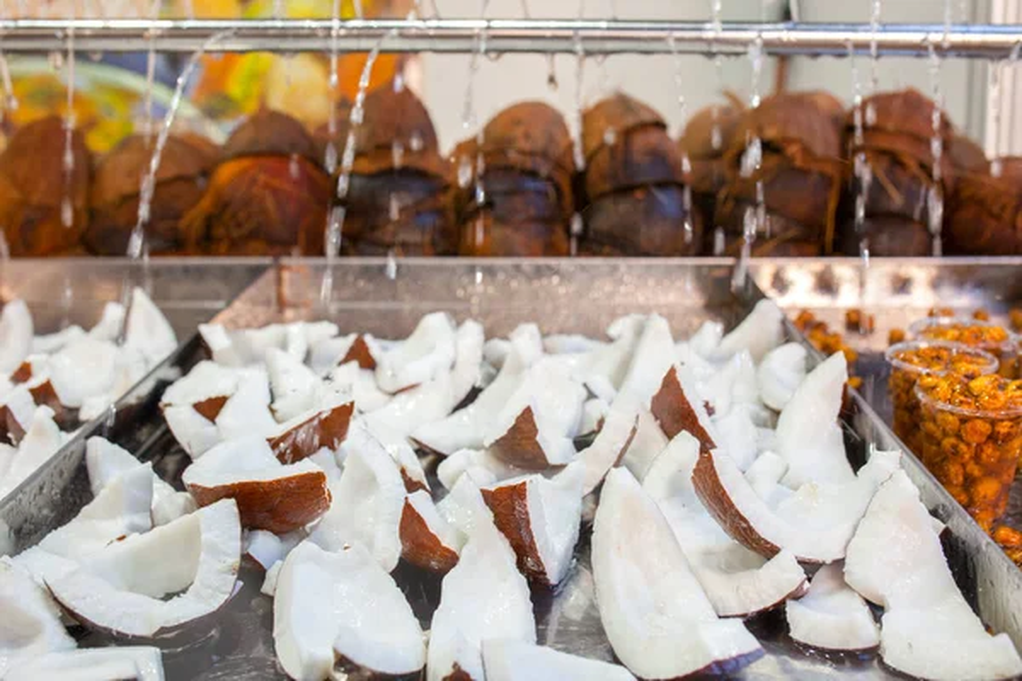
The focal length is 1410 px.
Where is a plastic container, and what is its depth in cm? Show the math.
Location: (924, 366)
Edge pixels: (893, 428), (961, 344)
Size in pixels = √((961 - 893)² + (428 - 344)²) = 108 px
True size ≈ 6.4 cm
Depth = focal length · true size / size in pixels = 1410 · 6.4 / 108 = 83.6 cm
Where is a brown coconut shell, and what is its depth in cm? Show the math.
Location: (263, 194)
Edge pixels: (215, 254), (309, 135)
Size in pixels = √((309 - 215)² + (254 - 135)²) = 152 px
True size ≈ 12.9 cm
Depth = focal length · true size / size in pixels = 1410 · 12.9 / 152 = 119.7 cm
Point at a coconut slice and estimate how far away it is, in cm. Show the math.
Location: (794, 513)
Edge pixels: (704, 504), (864, 511)
Size in pixels = √((864 - 704)² + (511 - 504)²) = 160 px
True size ≈ 8.0 cm
Depth = focal length · true size / size in pixels = 1410 · 8.0 / 160 = 70.5 cm
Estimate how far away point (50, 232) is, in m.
1.221
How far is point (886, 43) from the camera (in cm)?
99.9
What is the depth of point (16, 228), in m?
1.221
